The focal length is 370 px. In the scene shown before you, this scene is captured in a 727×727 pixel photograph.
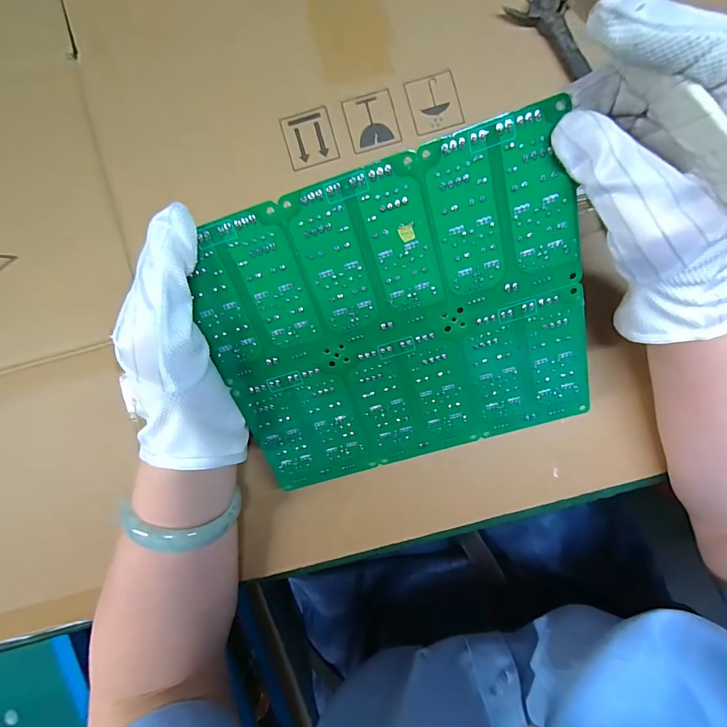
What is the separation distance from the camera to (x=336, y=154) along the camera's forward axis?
0.27 m

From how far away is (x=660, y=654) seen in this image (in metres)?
0.21

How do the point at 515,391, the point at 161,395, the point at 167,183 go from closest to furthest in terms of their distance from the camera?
1. the point at 161,395
2. the point at 515,391
3. the point at 167,183

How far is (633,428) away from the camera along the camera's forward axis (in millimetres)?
275

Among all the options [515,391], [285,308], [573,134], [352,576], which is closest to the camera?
[573,134]

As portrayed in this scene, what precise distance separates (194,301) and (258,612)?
0.87 m

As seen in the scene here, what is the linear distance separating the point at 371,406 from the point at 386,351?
39 millimetres

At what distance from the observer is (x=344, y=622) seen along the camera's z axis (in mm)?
406

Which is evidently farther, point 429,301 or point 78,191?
point 78,191

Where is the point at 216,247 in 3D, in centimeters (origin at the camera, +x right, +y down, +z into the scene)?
(-7.6, -6.0, 19.3)

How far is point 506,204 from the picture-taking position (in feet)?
0.61

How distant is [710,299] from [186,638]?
35.9cm

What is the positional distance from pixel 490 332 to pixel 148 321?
17.8cm

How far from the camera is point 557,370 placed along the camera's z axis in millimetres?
226

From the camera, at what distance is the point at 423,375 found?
0.23m

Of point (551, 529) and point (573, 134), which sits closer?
point (573, 134)

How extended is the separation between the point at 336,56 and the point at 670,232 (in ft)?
0.81

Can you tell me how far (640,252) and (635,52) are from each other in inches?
3.12

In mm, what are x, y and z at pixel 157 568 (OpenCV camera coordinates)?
(-126, 125, 228)

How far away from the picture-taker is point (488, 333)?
0.21 metres

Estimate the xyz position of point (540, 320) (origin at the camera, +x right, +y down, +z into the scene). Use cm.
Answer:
(10.0, -2.4, 21.2)

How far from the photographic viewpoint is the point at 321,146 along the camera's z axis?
27.3 cm

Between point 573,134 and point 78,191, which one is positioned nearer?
point 573,134
